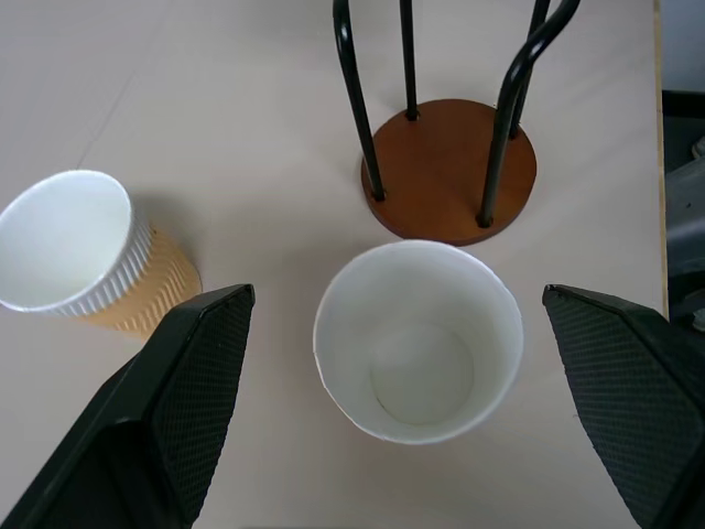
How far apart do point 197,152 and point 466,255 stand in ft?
0.76

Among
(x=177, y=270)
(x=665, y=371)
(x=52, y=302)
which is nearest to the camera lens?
(x=665, y=371)

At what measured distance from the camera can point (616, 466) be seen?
0.07 m

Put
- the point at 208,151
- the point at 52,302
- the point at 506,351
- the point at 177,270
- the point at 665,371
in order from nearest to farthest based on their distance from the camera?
the point at 665,371
the point at 506,351
the point at 52,302
the point at 177,270
the point at 208,151

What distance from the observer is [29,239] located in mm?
207

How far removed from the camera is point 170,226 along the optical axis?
0.950 feet

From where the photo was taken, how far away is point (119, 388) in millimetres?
61

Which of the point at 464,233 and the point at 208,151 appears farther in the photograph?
the point at 208,151

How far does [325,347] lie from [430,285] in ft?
0.17

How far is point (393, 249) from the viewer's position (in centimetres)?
16.3

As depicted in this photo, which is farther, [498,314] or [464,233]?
[464,233]

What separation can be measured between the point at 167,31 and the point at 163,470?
0.41 meters

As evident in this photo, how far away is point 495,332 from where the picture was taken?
163 millimetres

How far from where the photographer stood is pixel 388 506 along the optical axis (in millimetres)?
198

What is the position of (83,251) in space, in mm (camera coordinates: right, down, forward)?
(-140, -8, 223)

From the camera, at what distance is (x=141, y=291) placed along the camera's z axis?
205mm

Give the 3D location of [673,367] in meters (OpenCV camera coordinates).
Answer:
(0.048, 0.015, 0.064)

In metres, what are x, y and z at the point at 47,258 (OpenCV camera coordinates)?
(-0.149, -0.004, 0.210)

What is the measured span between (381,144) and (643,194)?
0.511 feet

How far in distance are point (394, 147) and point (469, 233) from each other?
2.98 inches

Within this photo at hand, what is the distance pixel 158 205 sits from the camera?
0.980ft

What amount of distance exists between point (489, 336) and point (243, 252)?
0.16 m

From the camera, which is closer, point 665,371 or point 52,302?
point 665,371
